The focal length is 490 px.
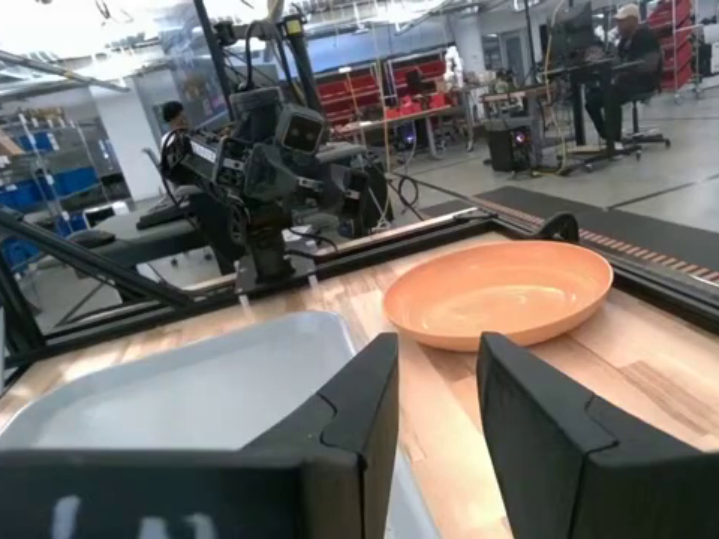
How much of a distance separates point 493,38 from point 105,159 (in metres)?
4.067

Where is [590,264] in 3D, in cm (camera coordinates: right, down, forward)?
(25.7, -0.6, 52.3)

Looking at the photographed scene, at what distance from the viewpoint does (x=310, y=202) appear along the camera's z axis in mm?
608

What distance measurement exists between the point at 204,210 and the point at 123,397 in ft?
2.215

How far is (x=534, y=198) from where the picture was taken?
13.577ft

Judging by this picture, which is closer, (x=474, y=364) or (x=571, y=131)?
(x=474, y=364)

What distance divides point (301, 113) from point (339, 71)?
4.764 m

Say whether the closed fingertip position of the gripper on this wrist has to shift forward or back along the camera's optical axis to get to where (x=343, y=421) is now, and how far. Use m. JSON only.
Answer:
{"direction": "back", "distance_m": 0.041}

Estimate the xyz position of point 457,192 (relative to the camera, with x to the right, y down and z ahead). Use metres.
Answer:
(0.993, -0.774, 4.836)

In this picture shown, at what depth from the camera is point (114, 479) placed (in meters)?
0.036

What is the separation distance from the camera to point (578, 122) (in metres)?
4.698

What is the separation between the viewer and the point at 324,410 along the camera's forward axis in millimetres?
70

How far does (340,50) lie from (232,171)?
15.935 feet

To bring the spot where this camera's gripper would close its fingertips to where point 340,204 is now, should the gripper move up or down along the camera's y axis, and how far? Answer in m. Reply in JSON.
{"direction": "up", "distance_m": 0.095}

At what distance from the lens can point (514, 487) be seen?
3.11 inches

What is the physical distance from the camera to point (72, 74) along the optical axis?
462.6 cm

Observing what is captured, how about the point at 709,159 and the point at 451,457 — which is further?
the point at 709,159

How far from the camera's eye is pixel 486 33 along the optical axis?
4910 mm

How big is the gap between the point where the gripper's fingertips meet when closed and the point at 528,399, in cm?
3.7

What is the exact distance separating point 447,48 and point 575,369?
207.99 inches

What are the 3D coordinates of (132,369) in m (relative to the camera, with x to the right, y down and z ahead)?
(-0.265, 0.117, 0.582)

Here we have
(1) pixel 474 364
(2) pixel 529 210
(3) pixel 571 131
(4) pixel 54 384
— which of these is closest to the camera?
(1) pixel 474 364

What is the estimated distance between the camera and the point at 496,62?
4965mm

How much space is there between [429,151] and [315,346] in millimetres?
5225

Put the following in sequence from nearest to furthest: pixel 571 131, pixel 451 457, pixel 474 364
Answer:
1. pixel 451 457
2. pixel 474 364
3. pixel 571 131

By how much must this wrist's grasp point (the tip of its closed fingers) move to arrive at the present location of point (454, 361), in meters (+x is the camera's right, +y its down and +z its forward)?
(0.074, 0.068, 0.348)

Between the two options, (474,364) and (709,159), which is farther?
(709,159)
